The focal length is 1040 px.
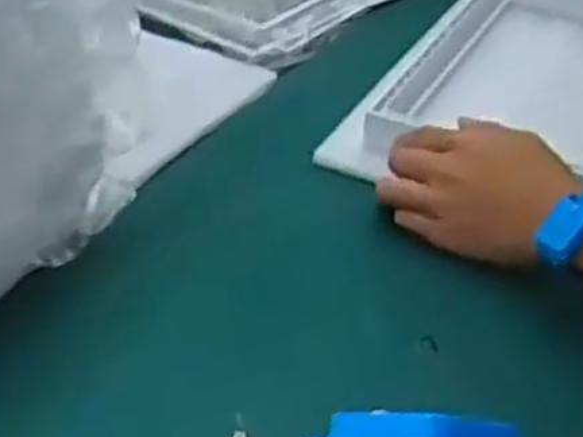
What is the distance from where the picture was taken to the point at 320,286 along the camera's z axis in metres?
0.650

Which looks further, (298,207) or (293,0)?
(293,0)

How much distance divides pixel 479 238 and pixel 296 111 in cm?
21.2

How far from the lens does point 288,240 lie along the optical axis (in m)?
0.674

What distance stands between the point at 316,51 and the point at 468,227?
0.282 m

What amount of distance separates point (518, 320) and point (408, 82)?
0.236 m

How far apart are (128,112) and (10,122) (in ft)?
0.348

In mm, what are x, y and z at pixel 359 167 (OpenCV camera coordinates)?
(47, -34, 716)

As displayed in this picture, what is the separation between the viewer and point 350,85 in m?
0.805

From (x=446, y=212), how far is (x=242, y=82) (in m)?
0.223

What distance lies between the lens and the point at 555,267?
598 millimetres

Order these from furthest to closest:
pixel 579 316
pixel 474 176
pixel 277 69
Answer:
pixel 277 69 → pixel 474 176 → pixel 579 316

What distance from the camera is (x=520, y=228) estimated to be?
60.2 centimetres

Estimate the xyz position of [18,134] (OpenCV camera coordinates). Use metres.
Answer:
(-0.138, -0.042, 0.533)

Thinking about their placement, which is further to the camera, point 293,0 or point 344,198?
point 293,0

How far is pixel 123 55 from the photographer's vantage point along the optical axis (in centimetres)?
59.6

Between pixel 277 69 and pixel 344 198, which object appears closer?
pixel 344 198

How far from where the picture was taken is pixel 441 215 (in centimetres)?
63.9

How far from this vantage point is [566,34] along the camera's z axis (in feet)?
2.902

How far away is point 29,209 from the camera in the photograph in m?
0.558

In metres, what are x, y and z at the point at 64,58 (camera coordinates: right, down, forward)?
(-0.122, -0.085, 0.568)

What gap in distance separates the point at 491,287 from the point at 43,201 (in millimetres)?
261

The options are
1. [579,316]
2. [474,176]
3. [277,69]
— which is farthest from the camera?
[277,69]
